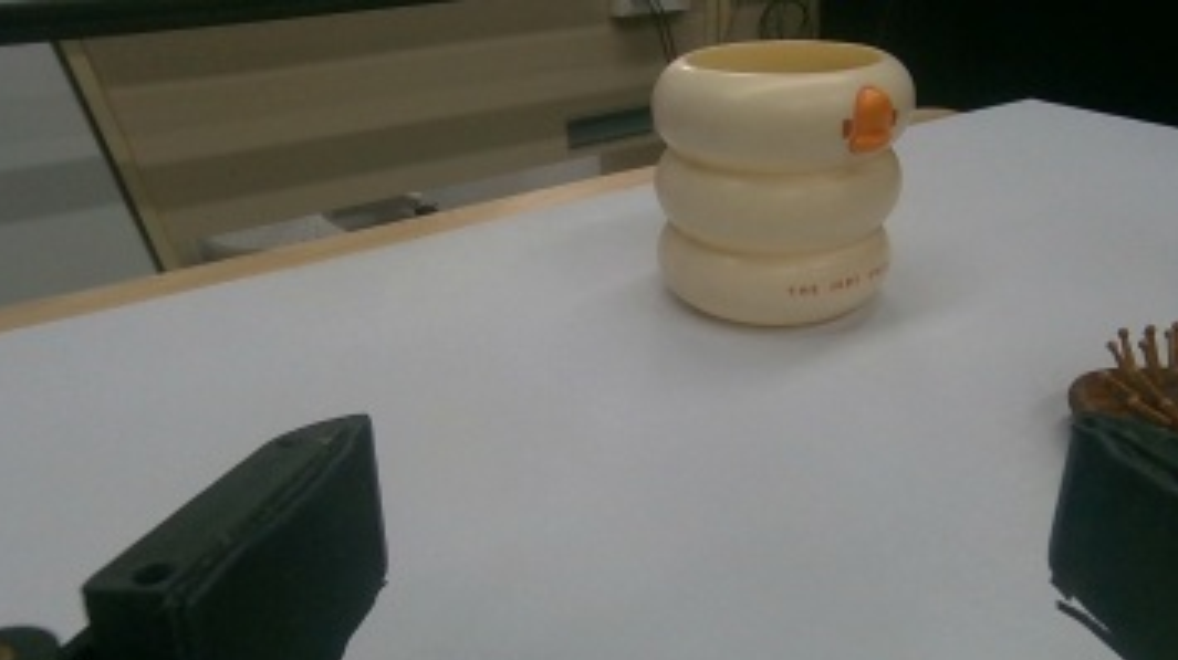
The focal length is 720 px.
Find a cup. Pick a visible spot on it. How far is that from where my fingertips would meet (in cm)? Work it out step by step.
Where the fingertips would meet: at (699, 445), depth ≈ 11.4 cm
Cup: at (781, 180), depth ≈ 26.9 cm
Ahead = object depth − fingertip depth = 26.9 − 11.4 = 15.5 cm
Right of the fingertips ≈ 4.4 cm
Down from the fingertips ≈ -8.9 cm
Straight-line distance = √(ahead² + right² + down²) = √(15.5² + 4.4² + (-8.9)²) = 18.4 cm
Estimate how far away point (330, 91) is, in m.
1.276
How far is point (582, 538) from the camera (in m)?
0.210
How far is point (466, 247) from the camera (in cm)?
39.8
